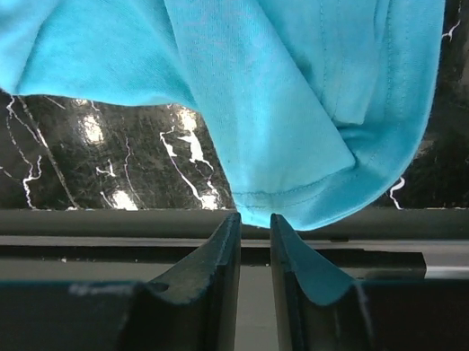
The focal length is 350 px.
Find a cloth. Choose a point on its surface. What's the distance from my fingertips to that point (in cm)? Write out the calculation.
Where the fingertips would meet: at (254, 223), depth ~ 14.9 cm
Cloth: at (304, 58), depth ~ 12.0 cm
Forward = object depth - fingertip depth = 12.0 - 14.9 = -2.9 cm
Right of the fingertips ~ 1.7 cm
Down from the fingertips ~ -6.0 cm
Distance = sqrt(forward**2 + right**2 + down**2) = sqrt((-2.9)**2 + 1.7**2 + (-6.0)**2) = 6.9 cm
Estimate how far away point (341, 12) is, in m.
0.116
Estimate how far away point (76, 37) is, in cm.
13.2
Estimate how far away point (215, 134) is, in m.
0.139
